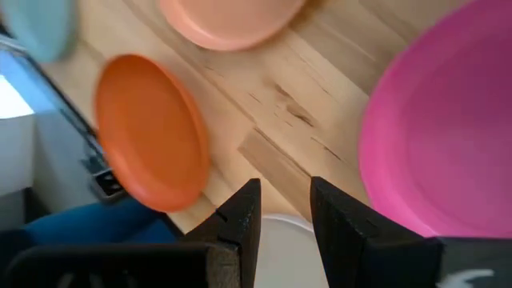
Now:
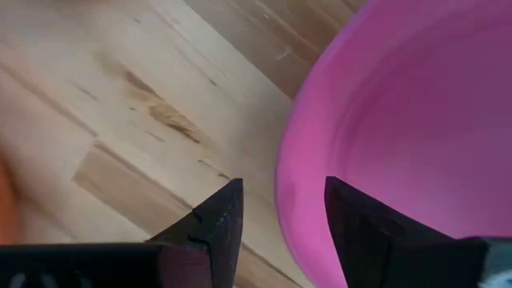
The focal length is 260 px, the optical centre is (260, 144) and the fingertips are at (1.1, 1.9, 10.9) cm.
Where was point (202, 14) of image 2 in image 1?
[323, 54]
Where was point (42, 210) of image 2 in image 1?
[217, 168]
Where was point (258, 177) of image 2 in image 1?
[349, 149]
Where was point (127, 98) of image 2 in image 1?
[275, 100]
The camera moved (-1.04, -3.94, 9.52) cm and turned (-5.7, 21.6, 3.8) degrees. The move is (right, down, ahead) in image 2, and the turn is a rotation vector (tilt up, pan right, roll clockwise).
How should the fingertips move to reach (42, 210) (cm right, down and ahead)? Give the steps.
Match in image 1: (217, 168)
Lens distortion: small
With the camera's turn undone = (217, 168) rotated by (5.7, -21.6, -3.8) degrees = (106, 150)
Shift in x = 106 - 42 = 64 px
Pixels from centre = 106 - 260 = -154 px
Depth = (focal length * move right - pixels from centre * move ahead) / shift = (260 * (-1.04) - (-154) * 9.52) / 64 = (-270.4 - (-1466.08)) / 64 = 1195.68 / 64 = 18.7 cm
Right of the camera ~ -15.9 cm
Down from the camera ~ 4.8 cm
From the fingertips = (right, down, depth) - fingertips = (-15.9, 4.8, 18.7) - (1.1, 1.9, 10.9) = (-17.0, 2.9, 7.8) cm
Between the fingers? no
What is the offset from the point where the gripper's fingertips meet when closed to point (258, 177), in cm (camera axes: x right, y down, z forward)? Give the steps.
Match in image 1: (349, 149)
Lens distortion: small
With the camera's turn undone = (349, 149) rotated by (5.7, -21.6, -3.8) degrees = (247, 121)
Shift in y = 121 - 177 = -56 px
Pixels from centre = 121 - 144 = -23 px
Depth = (focal length * move down - pixels from centre * move ahead) / shift = (260 * (-3.94) - (-23) * 9.52) / (-56) = (-1024.4 - (-218.96)) / (-56) = -805.44 / (-56) = 14.4 cm
Right of the camera = (x - centre x) * depth / focal length = (258 - 260) * 14.4 / 260 = -0.1 cm
Down from the camera = (y - centre y) * depth / focal length = (177 - 144) * 14.4 / 260 = 1.8 cm
From the fingertips = (right, down, depth) - fingertips = (-0.1, 1.8, 14.4) - (1.1, 1.9, 10.9) = (-1.2, -0.1, 3.5) cm
Between the fingers? no
